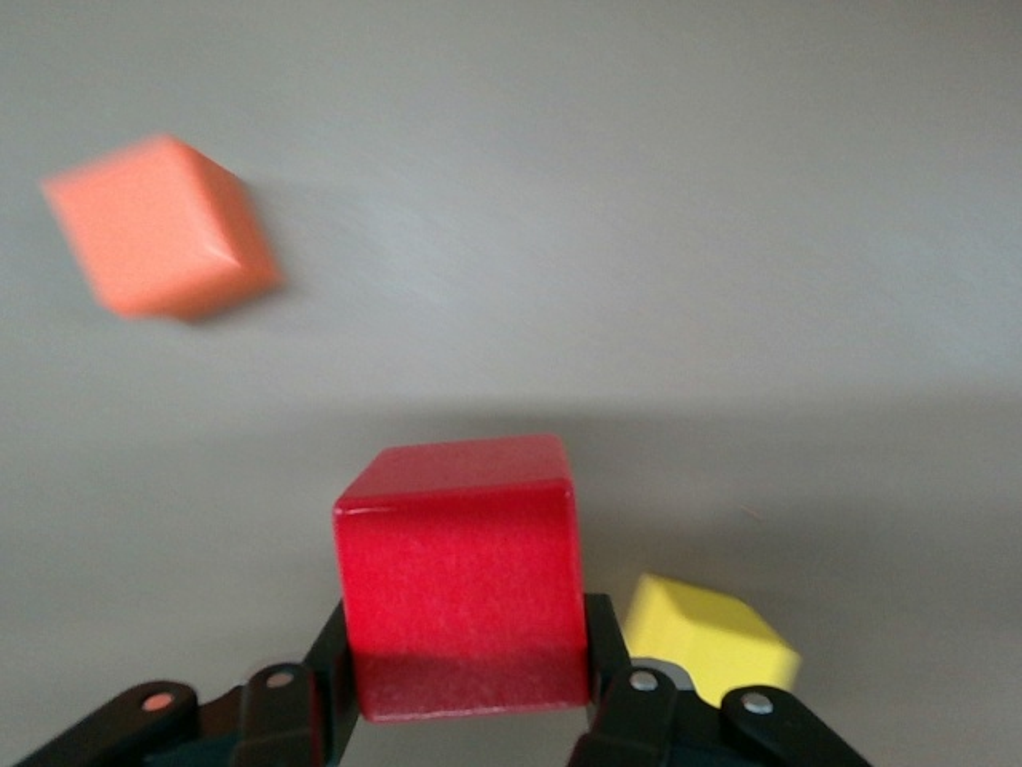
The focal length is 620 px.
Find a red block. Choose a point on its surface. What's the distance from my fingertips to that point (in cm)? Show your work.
Where the fingertips would meet: pixel (477, 624), depth ≈ 16.4 cm
Red block: pixel (455, 534), depth ≈ 12.5 cm
Ahead = object depth − fingertip depth = 12.5 − 16.4 = -3.9 cm
Right of the fingertips ≈ -0.2 cm
Down from the fingertips ≈ -3.3 cm
Straight-line distance = √(ahead² + right² + down²) = √((-3.9)² + (-0.2)² + (-3.3)²) = 5.1 cm
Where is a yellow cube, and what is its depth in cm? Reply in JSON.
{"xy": [700, 630], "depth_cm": 25.6}
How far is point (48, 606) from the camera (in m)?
0.28
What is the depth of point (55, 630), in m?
0.28
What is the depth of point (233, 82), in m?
0.26
